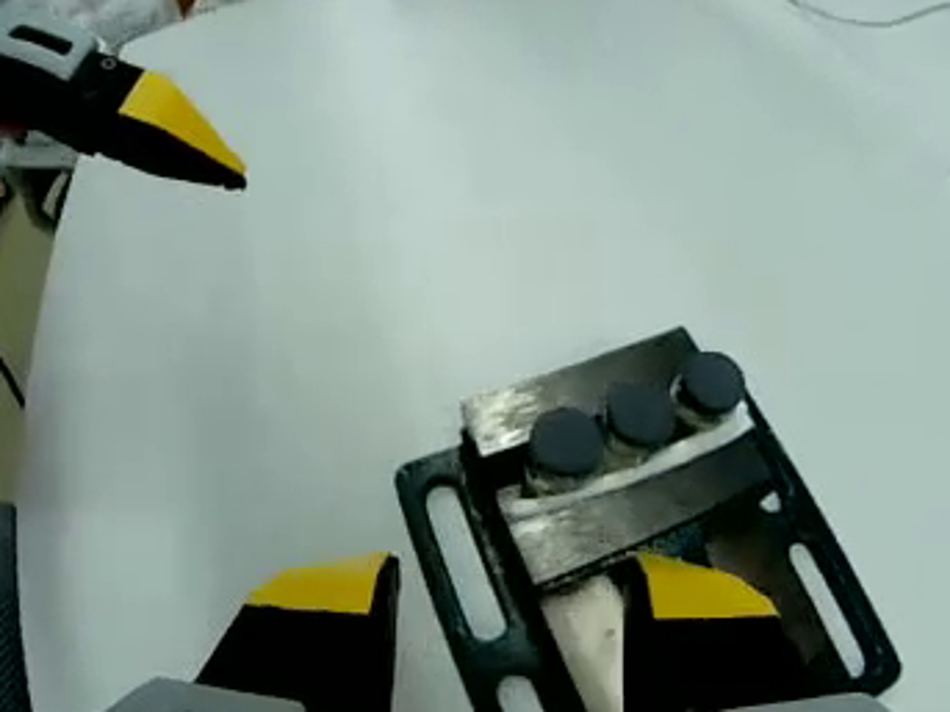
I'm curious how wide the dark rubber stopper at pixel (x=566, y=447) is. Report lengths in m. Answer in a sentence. The span of the dark rubber stopper at pixel (x=566, y=447) from edge to edge is 0.018 metres.
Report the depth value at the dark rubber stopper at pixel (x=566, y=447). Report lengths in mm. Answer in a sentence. In camera coordinates, the dark rubber stopper at pixel (x=566, y=447) has a depth of 143 millimetres.
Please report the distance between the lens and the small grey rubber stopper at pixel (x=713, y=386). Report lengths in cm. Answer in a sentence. Along the camera's viewing axis, the small grey rubber stopper at pixel (x=713, y=386) is 15.2 centimetres out.
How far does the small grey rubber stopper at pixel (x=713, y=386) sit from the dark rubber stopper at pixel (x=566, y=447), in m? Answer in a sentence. In the real scene, the dark rubber stopper at pixel (x=566, y=447) and the small grey rubber stopper at pixel (x=713, y=386) are separated by 0.045 metres, point to point.
